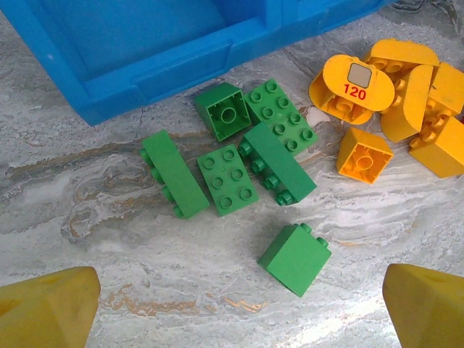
- How far is the blue bin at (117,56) displaced sideways from the gripper fingers?
- Laterally, the blue bin lies away from the gripper tips by 0.104 m left.
- Lateral offset, tool tip to the green brick at (183,191)?
- Lining my fingers up with the green brick at (183,191) takes a sideways move of 0.039 m left.
- How far does the yellow brick at (365,154) sit to either side of the jaws?
- The horizontal offset in the image from the tool tip to the yellow brick at (365,154) is 0.102 m right.
- How much further along its pointing direction must the tool tip go to reach the level of the yellow brick at (365,154)?
- The along-axis distance from the fingertips to the yellow brick at (365,154) works out to 0.146 m.
- Teleop check — nudging the hand 0.07 m forward, would it still be short of the green brick at (183,191)?
- Yes
